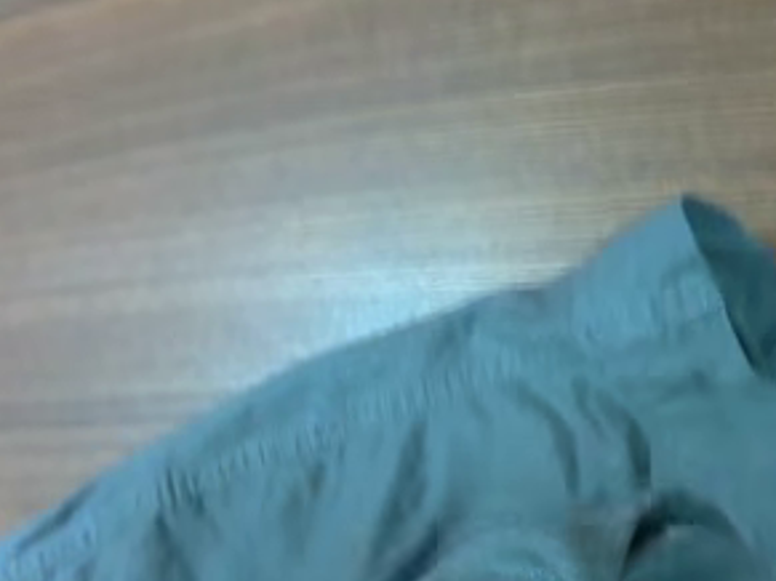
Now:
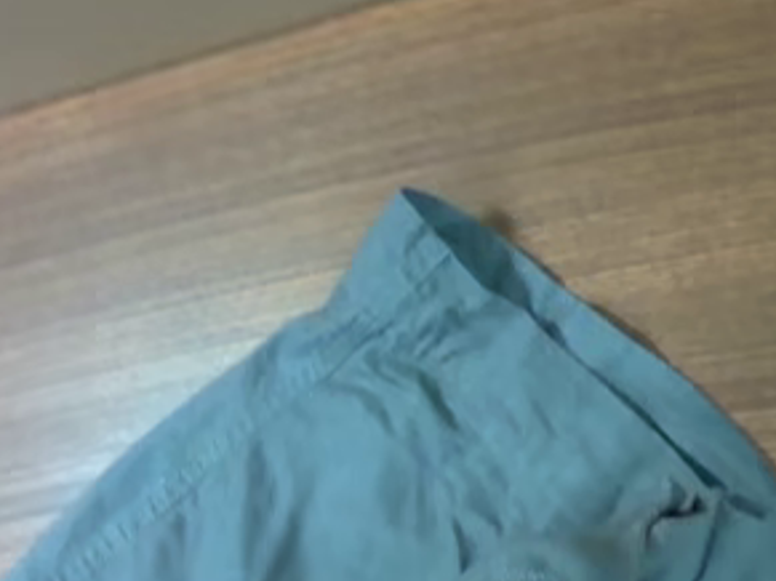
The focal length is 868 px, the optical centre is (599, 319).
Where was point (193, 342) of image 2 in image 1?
[385, 254]
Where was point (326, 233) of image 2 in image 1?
[556, 143]
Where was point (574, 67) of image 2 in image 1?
out of view
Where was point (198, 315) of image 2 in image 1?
[395, 223]
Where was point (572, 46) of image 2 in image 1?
out of view
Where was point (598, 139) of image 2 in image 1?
out of view
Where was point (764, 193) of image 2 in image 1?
out of view
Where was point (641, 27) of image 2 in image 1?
out of view
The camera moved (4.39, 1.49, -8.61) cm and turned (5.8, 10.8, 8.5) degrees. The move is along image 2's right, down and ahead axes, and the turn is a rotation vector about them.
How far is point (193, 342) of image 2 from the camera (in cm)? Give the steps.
In image 1: (385, 254)
Lens distortion: small
Without the rotation = (385, 254) rotated by (-5.8, -10.8, -8.5) degrees = (200, 388)
Shift in y = 388 - 342 = 46 px
Pixels from centre = 388 - 319 = 69 px
Depth = (focal length · move down - pixels from centre · move ahead) / shift = (868 · 1.49 - 69 · (-8.61)) / 46 = (1293.32 - (-594.09)) / 46 = 1887.41 / 46 = 41.0 cm
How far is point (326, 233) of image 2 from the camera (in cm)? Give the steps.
In image 1: (556, 143)
Lens distortion: small
Without the rotation = (556, 143) rotated by (-5.8, -10.8, -8.5) degrees = (371, 250)
Shift in x = 371 - 326 = 45 px
Pixels from centre = 371 - 599 = -228 px
Depth = (focal length · move right - pixels from centre · move ahead) / shift = (868 · 4.39 - (-228) · (-8.61)) / 45 = (3810.52 - 1963.08) / 45 = 1847.44 / 45 = 41.1 cm
